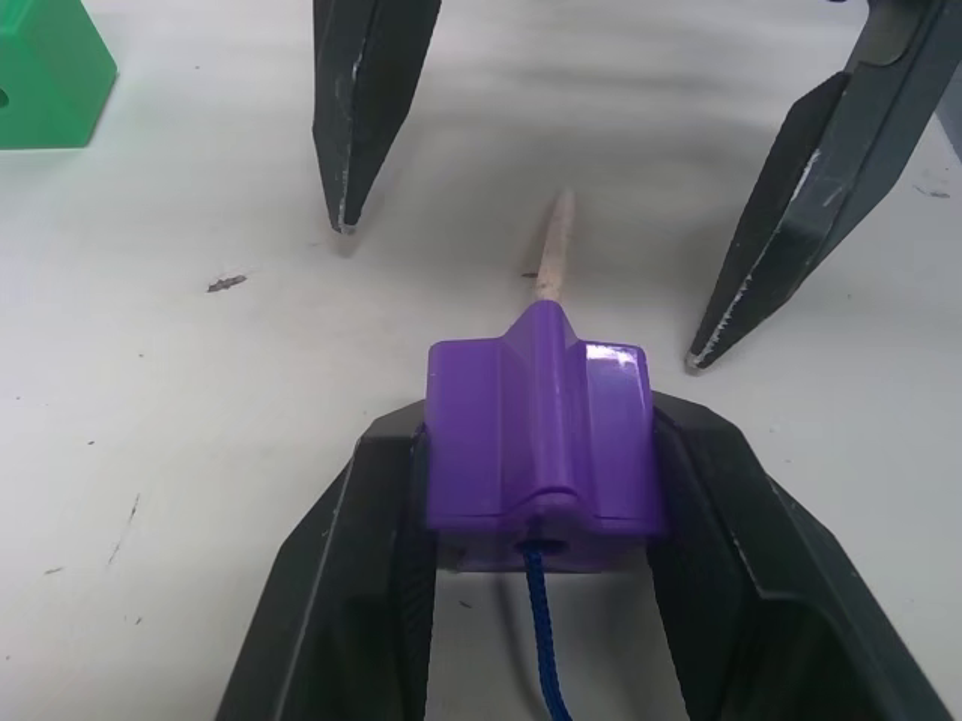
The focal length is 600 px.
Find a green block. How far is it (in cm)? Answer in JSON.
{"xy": [57, 68], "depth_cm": 12.6}
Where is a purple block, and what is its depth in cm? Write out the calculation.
Location: (538, 413)
Edge pixels: (542, 301), (545, 539)
Span in pixels = √((545 − 542)² + (539 − 301)²) = 238 px
Real span ≈ 3.1 cm
Depth = focal length × real span ÷ span in pixels = 600 × 3.1 ÷ 238 = 7.8 cm
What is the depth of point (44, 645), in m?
0.09
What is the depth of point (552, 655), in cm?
8.0
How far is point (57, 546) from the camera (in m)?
0.09
